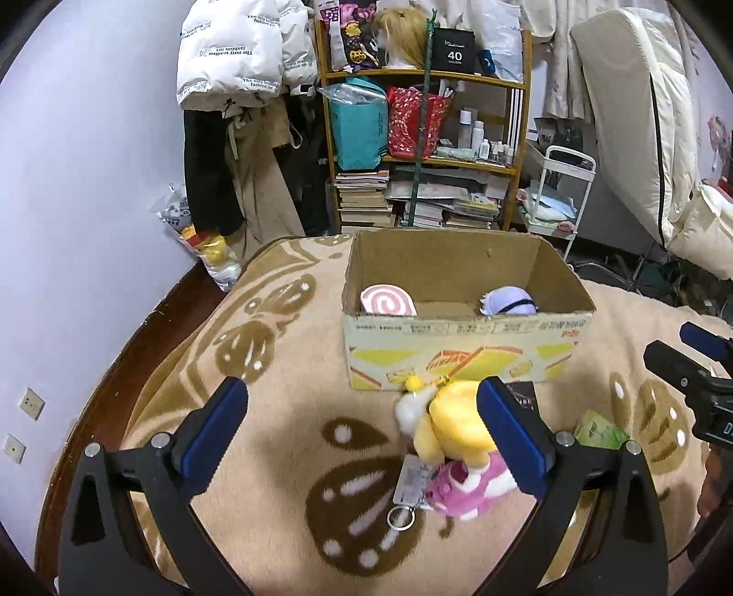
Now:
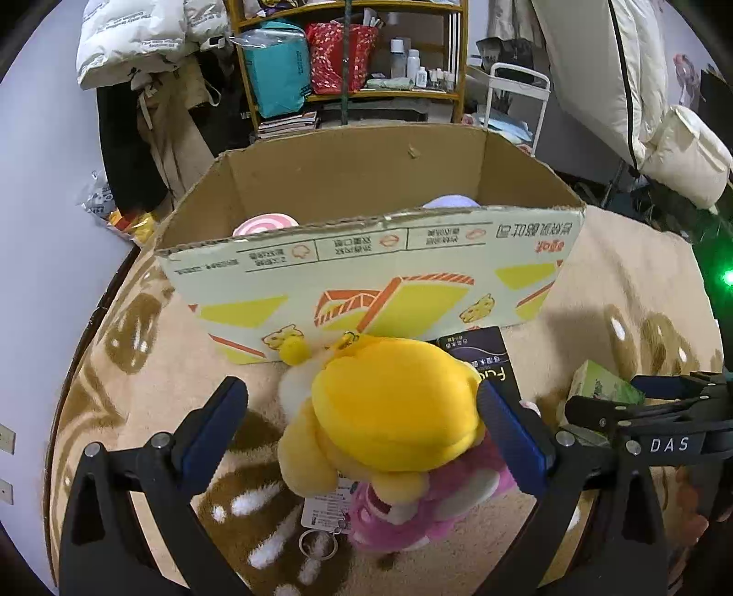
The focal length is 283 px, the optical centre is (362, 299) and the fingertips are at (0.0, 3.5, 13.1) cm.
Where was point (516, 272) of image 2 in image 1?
[548, 348]
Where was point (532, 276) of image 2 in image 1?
[557, 351]
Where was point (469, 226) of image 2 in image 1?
[526, 322]
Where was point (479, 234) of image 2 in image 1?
[530, 327]
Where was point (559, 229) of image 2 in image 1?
[576, 324]
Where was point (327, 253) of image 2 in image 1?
[452, 331]
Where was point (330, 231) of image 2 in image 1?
[458, 320]
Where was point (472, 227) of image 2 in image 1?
[528, 323]
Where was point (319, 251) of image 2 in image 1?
[448, 330]
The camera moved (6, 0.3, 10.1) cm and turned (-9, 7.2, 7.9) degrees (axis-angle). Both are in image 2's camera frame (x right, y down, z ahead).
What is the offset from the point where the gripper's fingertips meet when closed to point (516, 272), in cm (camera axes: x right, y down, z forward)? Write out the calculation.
Same point in image 1: (548, 348)
Lens distortion: too large to triangulate
Depth by eye ≈ 15.1 cm
Right of the camera ≈ 9.2 cm
Down from the camera ≈ -1.6 cm
From the fingertips = (right, down, depth) - fingertips = (9.2, -1.6, 15.1) - (0.0, 3.5, 13.1) = (9.2, -5.1, 2.0) cm
Between the fingers? no
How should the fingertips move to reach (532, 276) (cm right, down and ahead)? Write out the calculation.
Same point in image 1: (557, 351)
Lens distortion: too large to triangulate
Depth by eye ≈ 15.7 cm
Right of the camera ≈ 10.8 cm
Down from the camera ≈ -1.4 cm
From the fingertips = (right, down, depth) - fingertips = (10.8, -1.4, 15.7) - (0.0, 3.5, 13.1) = (10.8, -4.9, 2.6) cm
Between the fingers? no
